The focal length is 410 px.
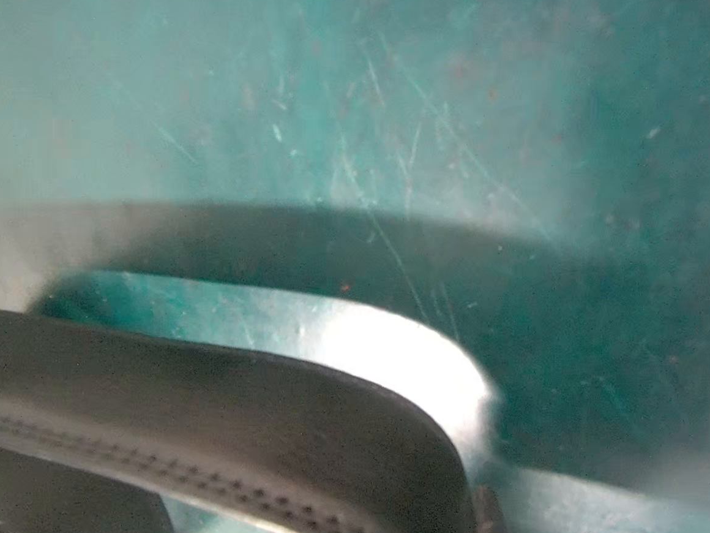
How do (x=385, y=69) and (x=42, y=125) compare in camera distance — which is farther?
(x=42, y=125)

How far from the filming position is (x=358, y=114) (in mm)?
95

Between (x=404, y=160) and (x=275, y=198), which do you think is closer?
(x=404, y=160)

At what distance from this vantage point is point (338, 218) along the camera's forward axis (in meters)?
0.105

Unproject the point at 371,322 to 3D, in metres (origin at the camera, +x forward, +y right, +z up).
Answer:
(0.109, 0.005, -0.014)

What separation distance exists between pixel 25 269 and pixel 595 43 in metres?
0.205

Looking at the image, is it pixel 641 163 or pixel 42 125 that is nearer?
pixel 641 163

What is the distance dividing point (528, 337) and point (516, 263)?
0.017m

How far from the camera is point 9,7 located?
0.146m

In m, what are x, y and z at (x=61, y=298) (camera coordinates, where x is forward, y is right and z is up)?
(0.182, -0.104, -0.012)

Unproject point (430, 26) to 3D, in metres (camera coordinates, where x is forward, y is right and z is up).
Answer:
(0.081, 0.015, 0.044)

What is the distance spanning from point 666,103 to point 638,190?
1.4 centimetres

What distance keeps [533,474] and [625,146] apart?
7.6 cm

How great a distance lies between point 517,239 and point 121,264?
131 millimetres

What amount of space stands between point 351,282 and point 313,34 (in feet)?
0.174

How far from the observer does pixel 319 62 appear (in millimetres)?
97

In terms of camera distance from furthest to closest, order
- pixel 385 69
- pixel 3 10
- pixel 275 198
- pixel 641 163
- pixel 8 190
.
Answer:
pixel 8 190 → pixel 3 10 → pixel 275 198 → pixel 385 69 → pixel 641 163

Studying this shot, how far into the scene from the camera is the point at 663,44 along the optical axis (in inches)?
2.38

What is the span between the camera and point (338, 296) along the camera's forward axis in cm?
11.2

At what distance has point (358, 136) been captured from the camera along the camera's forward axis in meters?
0.096

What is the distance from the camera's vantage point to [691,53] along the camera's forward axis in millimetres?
59

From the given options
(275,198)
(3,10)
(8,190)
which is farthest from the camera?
(8,190)

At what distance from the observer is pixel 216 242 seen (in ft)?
0.428
